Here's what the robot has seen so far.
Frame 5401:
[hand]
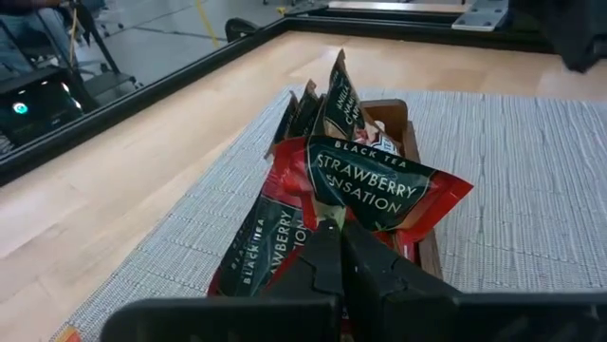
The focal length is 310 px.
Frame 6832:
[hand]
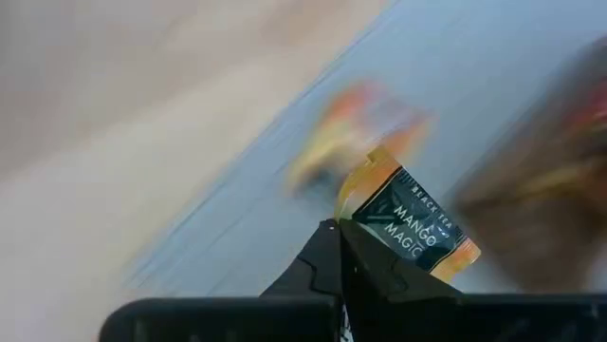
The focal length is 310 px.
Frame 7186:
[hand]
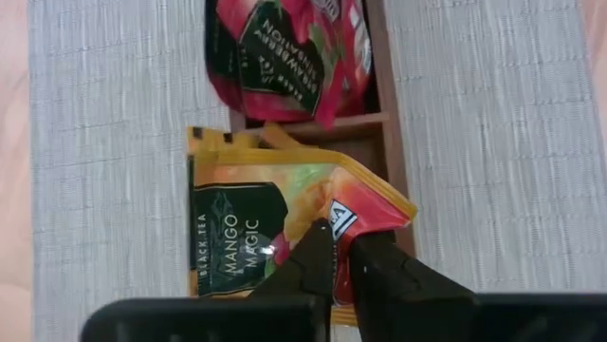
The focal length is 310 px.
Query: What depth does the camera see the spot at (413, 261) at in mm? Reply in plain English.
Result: Around 72 millimeters.
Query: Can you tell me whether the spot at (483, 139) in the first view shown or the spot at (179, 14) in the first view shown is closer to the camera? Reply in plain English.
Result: The spot at (483, 139) in the first view shown is closest.
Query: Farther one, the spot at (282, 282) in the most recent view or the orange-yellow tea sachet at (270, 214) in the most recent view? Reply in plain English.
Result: That's the orange-yellow tea sachet at (270, 214) in the most recent view.
